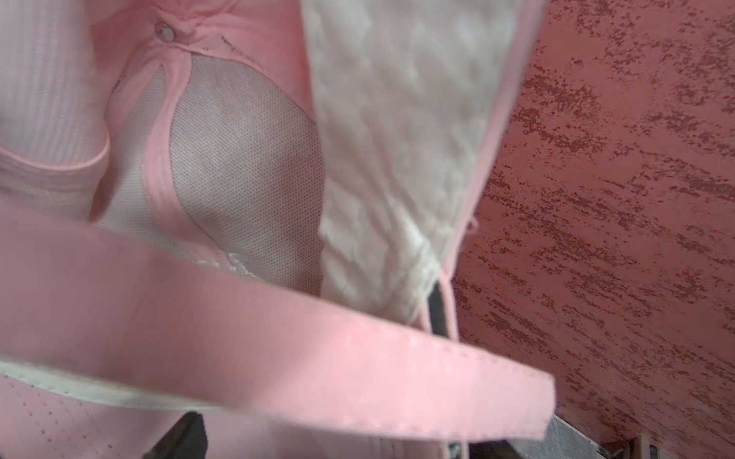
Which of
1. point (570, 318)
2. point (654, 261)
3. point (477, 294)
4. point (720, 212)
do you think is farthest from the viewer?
point (477, 294)

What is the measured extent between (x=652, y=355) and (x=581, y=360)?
0.067 metres

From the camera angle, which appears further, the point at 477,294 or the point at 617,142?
the point at 477,294

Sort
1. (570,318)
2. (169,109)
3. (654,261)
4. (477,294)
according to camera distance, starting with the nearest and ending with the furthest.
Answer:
(169,109) < (654,261) < (570,318) < (477,294)

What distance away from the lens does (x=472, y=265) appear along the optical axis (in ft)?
1.548

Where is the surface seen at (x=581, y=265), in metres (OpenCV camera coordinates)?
(0.236, 0.039, 0.402)

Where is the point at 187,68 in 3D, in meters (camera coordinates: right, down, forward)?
(-0.087, -0.072, 0.152)

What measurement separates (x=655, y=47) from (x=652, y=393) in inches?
13.56

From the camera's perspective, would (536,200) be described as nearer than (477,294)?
Yes

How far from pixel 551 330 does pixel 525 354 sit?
0.052m

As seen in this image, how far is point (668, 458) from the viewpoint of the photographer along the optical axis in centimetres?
42.8

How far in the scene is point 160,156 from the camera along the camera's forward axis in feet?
0.485

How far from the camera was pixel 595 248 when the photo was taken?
15.28 inches

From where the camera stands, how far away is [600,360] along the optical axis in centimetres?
43.0

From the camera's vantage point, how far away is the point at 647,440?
0.436 m

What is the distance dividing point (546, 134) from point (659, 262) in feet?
0.527

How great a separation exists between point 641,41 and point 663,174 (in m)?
0.112

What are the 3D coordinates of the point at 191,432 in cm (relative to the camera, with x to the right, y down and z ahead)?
(-4.6, 4.9, 8.0)

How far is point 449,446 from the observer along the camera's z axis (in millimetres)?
77

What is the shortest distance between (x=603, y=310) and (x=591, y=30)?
27.3 cm

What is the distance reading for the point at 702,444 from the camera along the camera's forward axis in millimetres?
407

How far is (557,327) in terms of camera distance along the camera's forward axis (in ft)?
1.448
